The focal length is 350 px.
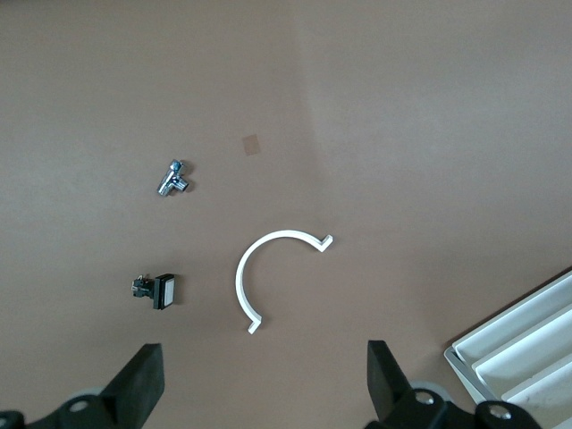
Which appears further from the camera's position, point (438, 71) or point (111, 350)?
point (111, 350)

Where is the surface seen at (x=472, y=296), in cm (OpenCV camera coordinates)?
(29.8, 12.6, 55.8)

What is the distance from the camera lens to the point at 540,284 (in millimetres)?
556

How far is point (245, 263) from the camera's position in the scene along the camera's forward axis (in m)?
0.556

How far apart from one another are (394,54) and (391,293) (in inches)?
14.82

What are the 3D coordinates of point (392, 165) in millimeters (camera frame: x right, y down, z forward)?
(163, -83, 544)

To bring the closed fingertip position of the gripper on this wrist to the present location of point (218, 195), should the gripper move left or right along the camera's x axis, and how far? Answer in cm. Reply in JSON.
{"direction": "left", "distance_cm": 10.1}

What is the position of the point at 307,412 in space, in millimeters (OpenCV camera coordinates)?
(32, 324, 575)

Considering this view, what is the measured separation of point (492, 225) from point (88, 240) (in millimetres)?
650

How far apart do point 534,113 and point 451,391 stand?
0.467m

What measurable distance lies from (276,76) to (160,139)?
207 mm

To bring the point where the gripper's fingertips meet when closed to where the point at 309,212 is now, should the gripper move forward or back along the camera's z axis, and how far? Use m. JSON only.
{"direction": "forward", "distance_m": 0.386}

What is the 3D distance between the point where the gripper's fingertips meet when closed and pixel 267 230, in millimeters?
392

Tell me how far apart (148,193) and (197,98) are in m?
0.168

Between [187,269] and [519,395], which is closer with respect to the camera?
[519,395]

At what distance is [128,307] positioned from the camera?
0.564 meters

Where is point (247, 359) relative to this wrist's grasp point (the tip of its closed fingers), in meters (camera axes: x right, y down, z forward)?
(-0.058, 0.171, 0.405)

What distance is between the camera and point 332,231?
55.2 cm

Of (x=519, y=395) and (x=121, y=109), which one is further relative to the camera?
(x=121, y=109)

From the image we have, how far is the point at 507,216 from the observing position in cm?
54.8

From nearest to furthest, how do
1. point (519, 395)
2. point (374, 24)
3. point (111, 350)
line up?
point (519, 395)
point (374, 24)
point (111, 350)

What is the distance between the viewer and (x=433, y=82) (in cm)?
53.4

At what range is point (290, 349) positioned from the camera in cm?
56.7

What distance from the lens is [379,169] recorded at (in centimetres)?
54.5

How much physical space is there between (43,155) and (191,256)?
0.285m

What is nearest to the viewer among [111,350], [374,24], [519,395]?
[519,395]

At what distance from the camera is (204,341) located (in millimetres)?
567
